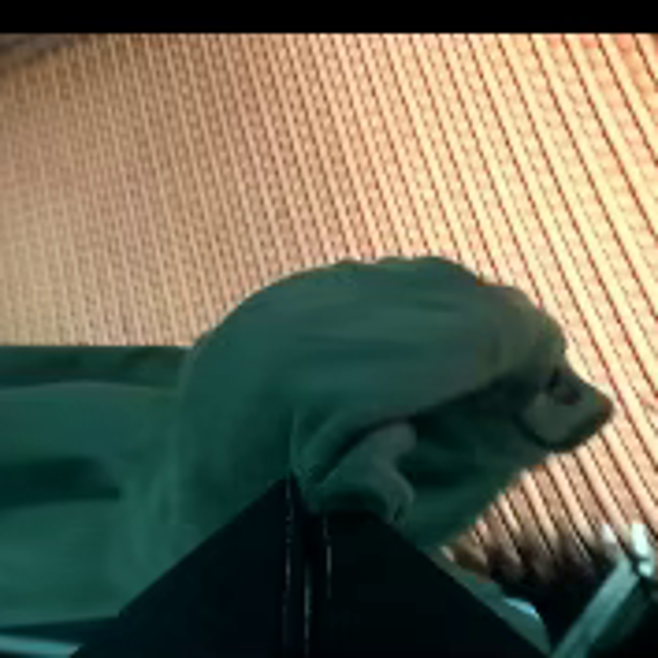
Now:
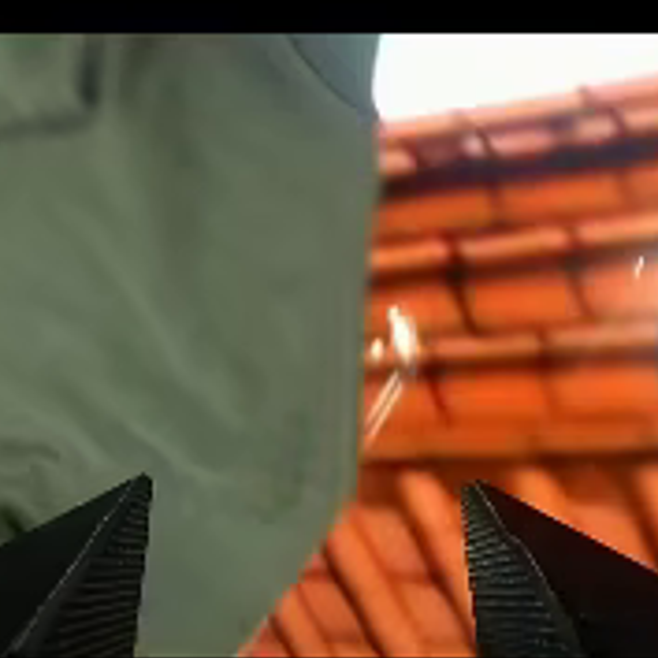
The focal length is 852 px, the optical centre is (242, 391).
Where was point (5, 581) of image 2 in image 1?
on the gripper
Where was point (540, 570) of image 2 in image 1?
on the gripper
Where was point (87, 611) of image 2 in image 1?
on the gripper
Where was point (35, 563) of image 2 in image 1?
on the gripper
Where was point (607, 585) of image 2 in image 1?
on the gripper
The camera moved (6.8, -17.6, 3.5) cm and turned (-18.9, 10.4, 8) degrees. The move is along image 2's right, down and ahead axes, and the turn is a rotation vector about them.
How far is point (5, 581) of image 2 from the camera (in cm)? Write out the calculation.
Same point in image 1: it moves with the camera, so can't triangulate
Depth: about 12.3 cm
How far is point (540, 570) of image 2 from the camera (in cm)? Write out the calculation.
Same point in image 1: it moves with the camera, so can't triangulate
Depth: about 14.0 cm
